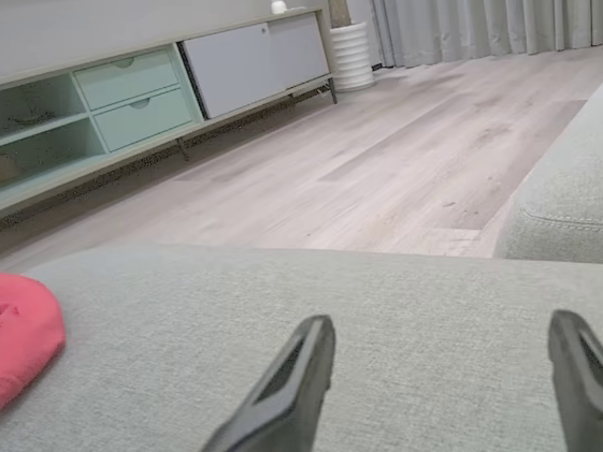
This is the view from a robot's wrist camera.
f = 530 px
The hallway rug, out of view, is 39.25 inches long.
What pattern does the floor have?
Wood-grain planks
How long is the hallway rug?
39.25 inches
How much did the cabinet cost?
The photo can't show what the cabinet cost.
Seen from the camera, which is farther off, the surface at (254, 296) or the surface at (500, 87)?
surface at (500, 87)
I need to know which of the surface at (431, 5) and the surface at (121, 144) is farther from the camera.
surface at (431, 5)
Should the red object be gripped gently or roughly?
Gently
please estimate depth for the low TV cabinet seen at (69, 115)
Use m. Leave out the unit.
2.06
